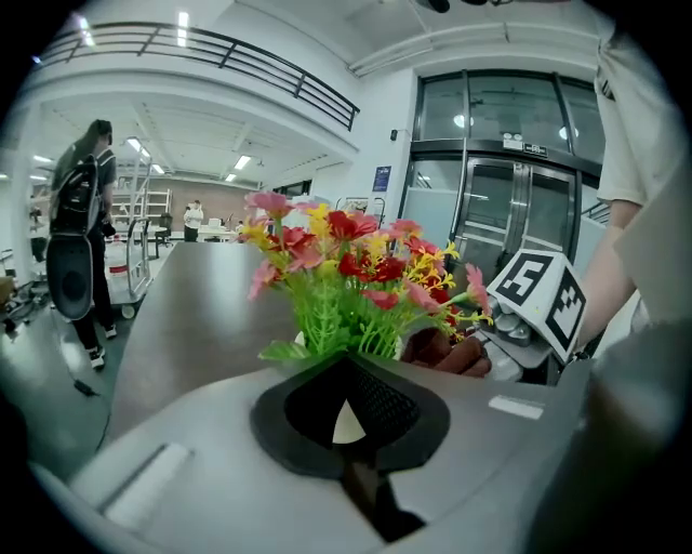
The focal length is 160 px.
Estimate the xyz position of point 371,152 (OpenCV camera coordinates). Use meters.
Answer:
(0.495, -2.359, 2.680)

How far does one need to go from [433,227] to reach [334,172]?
249.2 centimetres

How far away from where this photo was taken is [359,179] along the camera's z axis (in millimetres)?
2926

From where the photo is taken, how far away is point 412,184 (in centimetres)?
262.0

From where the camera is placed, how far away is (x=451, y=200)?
2.196 metres

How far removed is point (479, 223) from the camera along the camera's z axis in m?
1.922

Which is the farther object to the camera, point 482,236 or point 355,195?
point 355,195

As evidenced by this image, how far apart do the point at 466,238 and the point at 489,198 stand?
696mm

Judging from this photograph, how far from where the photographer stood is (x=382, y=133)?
2475 millimetres

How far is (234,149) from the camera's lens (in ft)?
8.888

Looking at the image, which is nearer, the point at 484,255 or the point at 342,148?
the point at 484,255

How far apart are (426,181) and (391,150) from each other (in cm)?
81.0

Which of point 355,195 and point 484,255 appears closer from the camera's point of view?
point 484,255

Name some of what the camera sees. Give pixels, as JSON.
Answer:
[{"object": "hall", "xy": [81, 226]}, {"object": "pot", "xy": [343, 424]}, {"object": "cloth", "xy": [455, 353]}]

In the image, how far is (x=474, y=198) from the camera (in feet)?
6.333

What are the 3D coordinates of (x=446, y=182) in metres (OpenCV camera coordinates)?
(1.649, -1.523, 2.225)

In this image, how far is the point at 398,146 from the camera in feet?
7.614

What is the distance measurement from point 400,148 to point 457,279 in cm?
237.2
